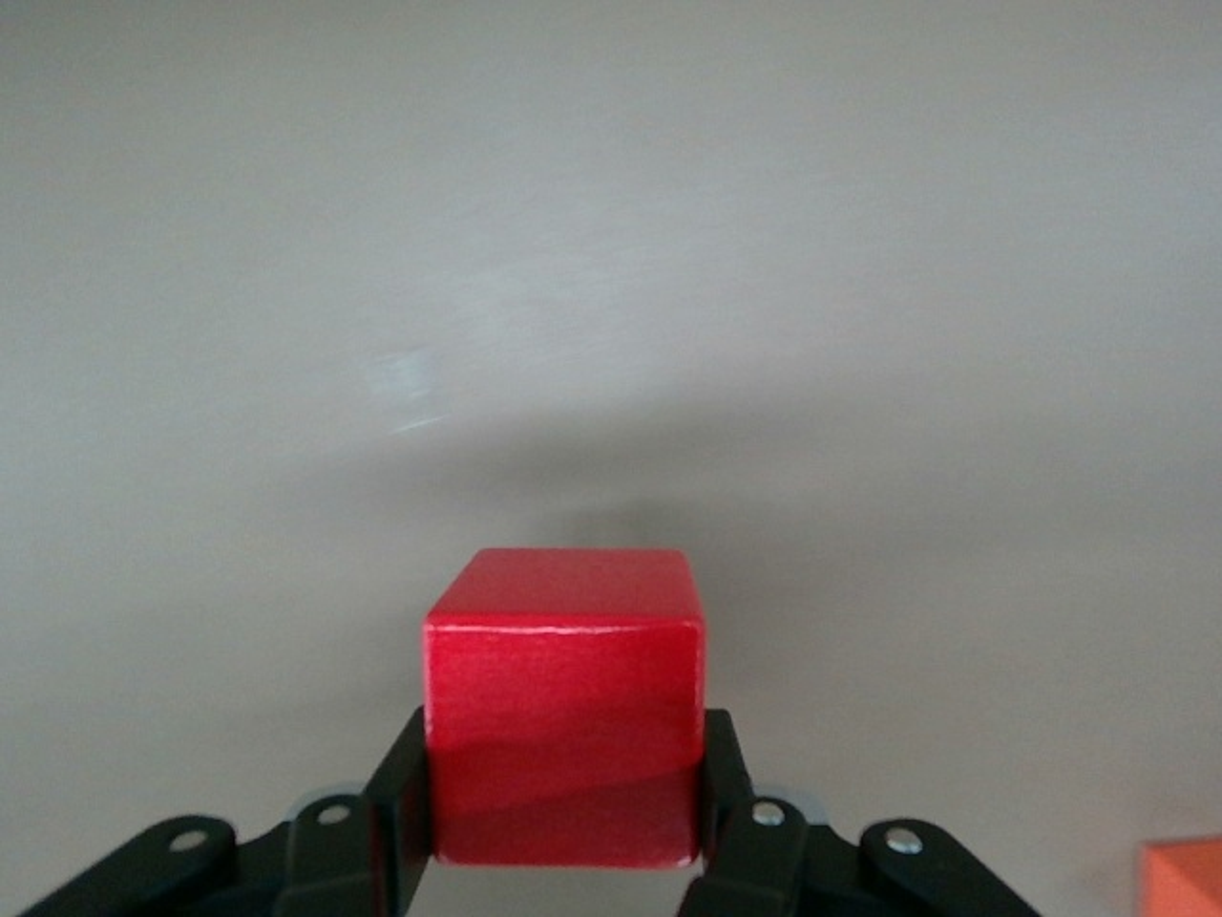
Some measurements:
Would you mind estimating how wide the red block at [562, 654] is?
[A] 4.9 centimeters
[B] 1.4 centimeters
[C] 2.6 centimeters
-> [A]
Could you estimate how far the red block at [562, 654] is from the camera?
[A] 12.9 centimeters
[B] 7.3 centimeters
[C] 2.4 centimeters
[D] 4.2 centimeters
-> [A]
